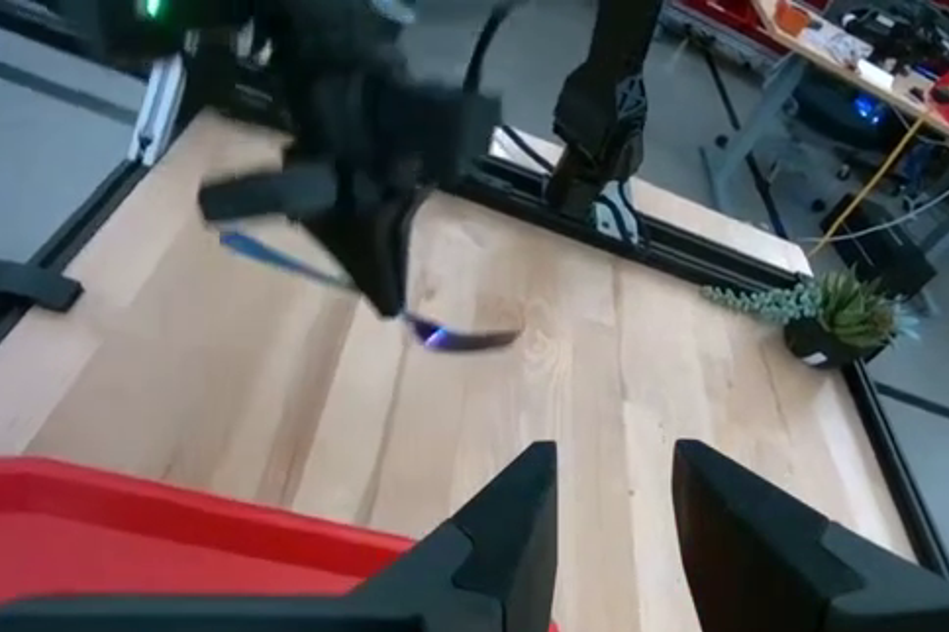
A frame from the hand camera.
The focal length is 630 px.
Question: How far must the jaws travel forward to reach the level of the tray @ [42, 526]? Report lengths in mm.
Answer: 168 millimetres.

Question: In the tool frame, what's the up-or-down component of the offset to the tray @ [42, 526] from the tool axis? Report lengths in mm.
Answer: You need 135 millimetres down.

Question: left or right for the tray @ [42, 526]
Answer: Confirmed: left.

